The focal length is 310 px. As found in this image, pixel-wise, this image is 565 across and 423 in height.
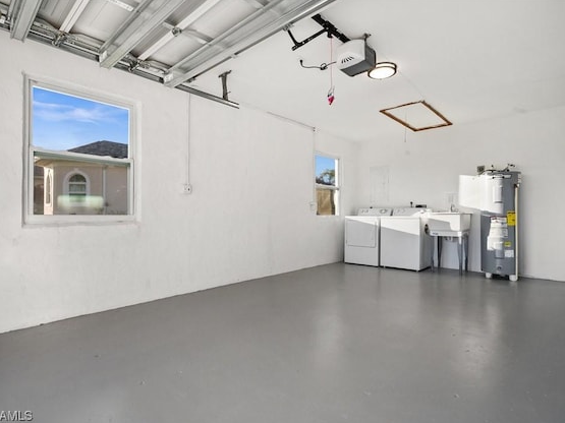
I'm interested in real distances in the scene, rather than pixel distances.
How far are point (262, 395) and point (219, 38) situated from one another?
103 inches

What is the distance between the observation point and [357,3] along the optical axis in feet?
7.54

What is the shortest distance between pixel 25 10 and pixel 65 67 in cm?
76

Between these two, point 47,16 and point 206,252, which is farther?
point 206,252

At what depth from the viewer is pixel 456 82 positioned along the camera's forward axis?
3.66m

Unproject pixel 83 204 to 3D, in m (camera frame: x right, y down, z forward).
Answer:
(-1.95, -0.06, 3.10)

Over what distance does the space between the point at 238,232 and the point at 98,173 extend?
6.13 feet

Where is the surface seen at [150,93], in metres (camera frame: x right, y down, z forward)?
(-1.47, -1.31, 3.49)

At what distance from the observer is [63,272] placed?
286 centimetres

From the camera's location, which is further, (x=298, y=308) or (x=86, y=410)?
(x=298, y=308)

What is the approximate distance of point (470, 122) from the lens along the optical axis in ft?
17.3

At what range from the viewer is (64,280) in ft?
9.41

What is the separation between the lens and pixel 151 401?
65.3 inches

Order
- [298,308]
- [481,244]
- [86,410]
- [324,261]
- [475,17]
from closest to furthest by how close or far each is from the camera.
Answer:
[86,410] < [475,17] < [298,308] < [481,244] < [324,261]

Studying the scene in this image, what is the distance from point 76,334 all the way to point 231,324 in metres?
1.23

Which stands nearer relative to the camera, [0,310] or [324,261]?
[0,310]

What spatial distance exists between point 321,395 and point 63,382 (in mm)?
1492

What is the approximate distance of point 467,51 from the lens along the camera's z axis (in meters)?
2.94

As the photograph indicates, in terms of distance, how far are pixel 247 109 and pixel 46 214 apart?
280cm

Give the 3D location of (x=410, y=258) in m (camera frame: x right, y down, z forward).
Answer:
(2.17, 0.80, 5.23)

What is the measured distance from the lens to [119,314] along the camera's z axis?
301 centimetres

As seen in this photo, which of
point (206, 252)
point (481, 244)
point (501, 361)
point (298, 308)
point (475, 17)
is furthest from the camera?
point (481, 244)

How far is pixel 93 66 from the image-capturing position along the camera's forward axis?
10.0 feet
